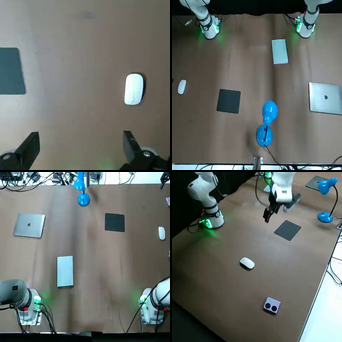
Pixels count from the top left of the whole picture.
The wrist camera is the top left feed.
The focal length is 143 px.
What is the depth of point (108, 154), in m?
0.591
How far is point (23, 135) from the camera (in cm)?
57.2
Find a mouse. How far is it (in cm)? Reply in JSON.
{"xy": [134, 88], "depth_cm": 48.9}
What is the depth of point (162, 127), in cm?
54.8
